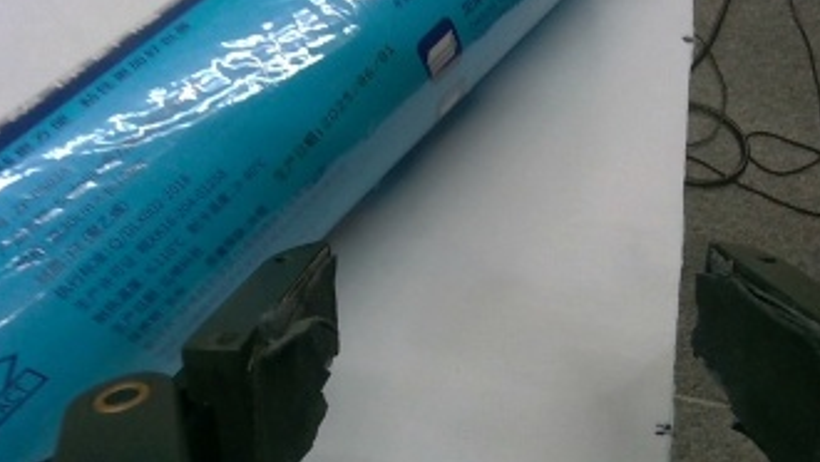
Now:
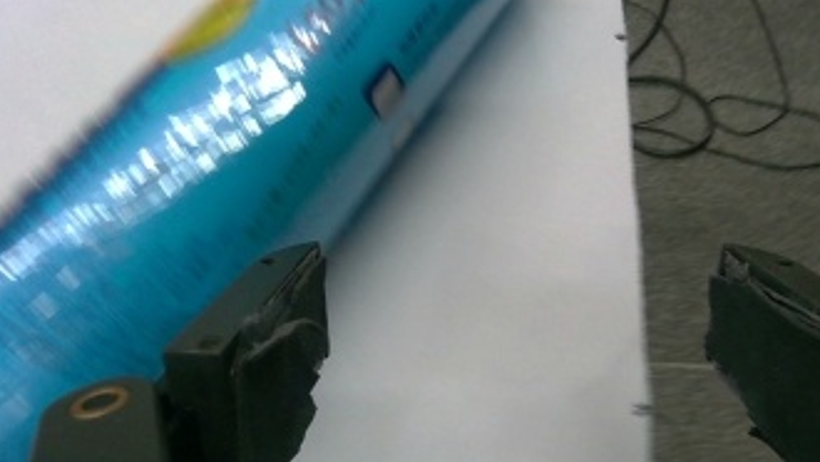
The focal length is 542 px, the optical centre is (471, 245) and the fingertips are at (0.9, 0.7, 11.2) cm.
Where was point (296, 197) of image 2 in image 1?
[332, 147]
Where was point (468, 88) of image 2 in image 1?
[522, 66]
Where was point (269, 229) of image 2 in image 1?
[299, 176]
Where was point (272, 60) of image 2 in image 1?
out of view
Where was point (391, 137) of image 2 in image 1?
[439, 101]
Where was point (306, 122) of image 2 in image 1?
[355, 66]
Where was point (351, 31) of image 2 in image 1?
out of view
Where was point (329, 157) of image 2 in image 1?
[372, 109]
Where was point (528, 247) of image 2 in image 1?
[562, 240]
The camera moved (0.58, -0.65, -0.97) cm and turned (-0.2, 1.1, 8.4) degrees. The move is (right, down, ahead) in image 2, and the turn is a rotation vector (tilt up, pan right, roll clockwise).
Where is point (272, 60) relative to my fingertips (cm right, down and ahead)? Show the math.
In image 1: out of view, so can't triangulate
Depth ~ 11.7 cm
Right of the camera = (x - centre x) * depth / focal length = (272 - 471) * 11.7 / 542 = -4.3 cm
Down from the camera = (y - centre y) * depth / focal length = (60 - 245) * 11.7 / 542 = -4.0 cm
Offset = (right, down, depth) - fingertips = (-4.3, -4.0, 11.7) - (0.9, 0.7, 11.2) = (-5.2, -4.7, 0.5) cm
Is that point where the fingertips would close? no
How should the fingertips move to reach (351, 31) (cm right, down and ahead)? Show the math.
In image 1: out of view, so can't triangulate
Depth ~ 12.5 cm
Right of the camera = (x - centre x) * depth / focal length = (351 - 471) * 12.5 / 542 = -2.8 cm
Down from the camera = (y - centre y) * depth / focal length = (31 - 245) * 12.5 / 542 = -4.9 cm
Offset = (right, down, depth) - fingertips = (-2.8, -4.9, 12.5) - (0.9, 0.7, 11.2) = (-3.7, -5.6, 1.3) cm
Is that point where the fingertips would close? no
